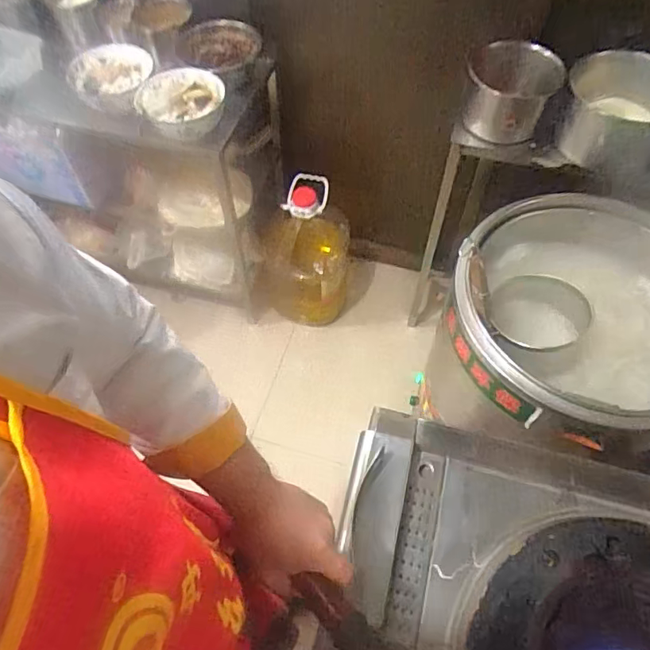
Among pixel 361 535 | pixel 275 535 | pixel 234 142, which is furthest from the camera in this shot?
pixel 234 142

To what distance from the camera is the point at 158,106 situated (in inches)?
49.32

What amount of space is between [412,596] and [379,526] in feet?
0.346

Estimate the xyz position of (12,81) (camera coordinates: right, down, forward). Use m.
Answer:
(-0.859, -0.669, 1.424)

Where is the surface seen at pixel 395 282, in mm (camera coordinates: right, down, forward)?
(290, -175, 2137)

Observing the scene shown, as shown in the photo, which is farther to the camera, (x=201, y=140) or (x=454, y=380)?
(x=454, y=380)

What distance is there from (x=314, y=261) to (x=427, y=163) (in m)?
0.482

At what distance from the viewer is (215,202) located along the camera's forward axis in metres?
1.530

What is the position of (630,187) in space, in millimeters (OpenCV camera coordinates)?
(658, -295, 1116)

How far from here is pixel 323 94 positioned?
1.667 metres

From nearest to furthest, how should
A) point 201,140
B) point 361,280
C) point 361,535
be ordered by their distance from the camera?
point 361,535 → point 201,140 → point 361,280

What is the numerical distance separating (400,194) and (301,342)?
64.7cm

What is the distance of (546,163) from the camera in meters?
1.131

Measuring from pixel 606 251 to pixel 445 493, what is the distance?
0.615 metres

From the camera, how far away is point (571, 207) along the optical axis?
104.1cm

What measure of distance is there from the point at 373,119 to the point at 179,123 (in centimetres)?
73.4

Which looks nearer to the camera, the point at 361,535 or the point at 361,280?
the point at 361,535

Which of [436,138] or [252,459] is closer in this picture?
[252,459]

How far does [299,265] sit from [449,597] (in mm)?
1179

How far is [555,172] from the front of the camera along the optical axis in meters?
1.142

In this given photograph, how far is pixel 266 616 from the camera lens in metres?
0.573

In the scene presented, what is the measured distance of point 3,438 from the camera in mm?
239

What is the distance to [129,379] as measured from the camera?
1.623 feet
